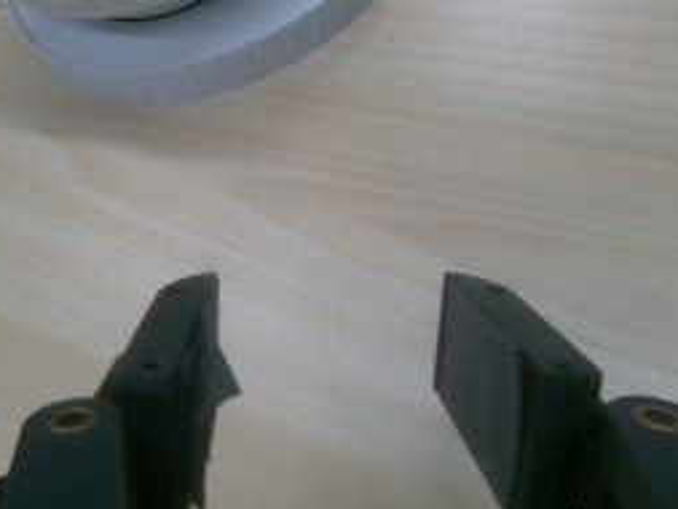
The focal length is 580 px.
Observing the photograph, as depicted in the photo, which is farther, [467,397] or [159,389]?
[467,397]

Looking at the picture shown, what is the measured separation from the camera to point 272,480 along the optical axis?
0.14 meters

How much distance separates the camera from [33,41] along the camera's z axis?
0.690ft

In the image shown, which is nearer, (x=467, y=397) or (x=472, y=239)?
(x=467, y=397)

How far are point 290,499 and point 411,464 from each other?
0.102 ft

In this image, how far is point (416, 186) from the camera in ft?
0.57

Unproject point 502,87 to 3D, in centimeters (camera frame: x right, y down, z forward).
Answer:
(4.9, -5.1, 18.5)

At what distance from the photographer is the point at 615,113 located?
0.17 meters

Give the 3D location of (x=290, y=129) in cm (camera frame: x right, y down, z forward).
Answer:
(-1.6, -4.0, 19.1)

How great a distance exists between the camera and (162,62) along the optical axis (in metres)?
0.19

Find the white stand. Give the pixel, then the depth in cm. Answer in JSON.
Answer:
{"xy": [191, 38], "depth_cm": 19.5}

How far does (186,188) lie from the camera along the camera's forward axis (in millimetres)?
187

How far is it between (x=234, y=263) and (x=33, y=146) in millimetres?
99

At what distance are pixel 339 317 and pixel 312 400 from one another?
0.02 metres

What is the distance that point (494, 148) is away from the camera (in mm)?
176

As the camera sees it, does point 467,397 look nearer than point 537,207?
Yes

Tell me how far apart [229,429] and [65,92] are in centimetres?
14.8

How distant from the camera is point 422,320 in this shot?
157mm
